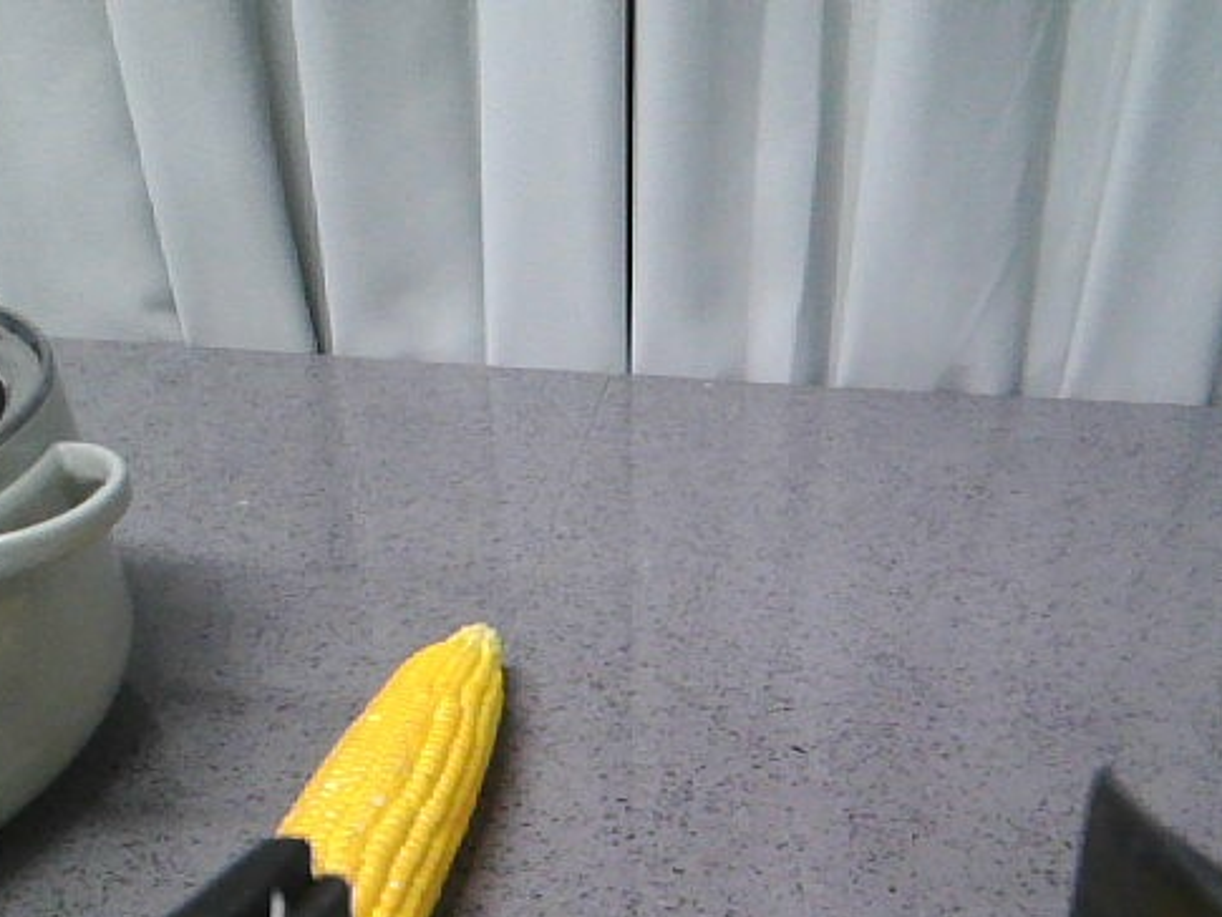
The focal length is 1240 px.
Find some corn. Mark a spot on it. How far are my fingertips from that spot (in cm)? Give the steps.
Where the fingertips would meet: pixel (711, 916), depth ≈ 11.7 cm
Corn: pixel (381, 812), depth ≈ 36.3 cm
Forward = object depth - fingertip depth = 36.3 - 11.7 = 24.6 cm
Right of the fingertips ≈ -9.0 cm
Down from the fingertips ≈ 3.7 cm
Total distance = √(forward² + right² + down²) = √(24.6² + (-9.0)² + 3.7²) = 26.5 cm
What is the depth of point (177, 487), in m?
0.63
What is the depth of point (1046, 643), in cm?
53.0
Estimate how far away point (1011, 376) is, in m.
0.75
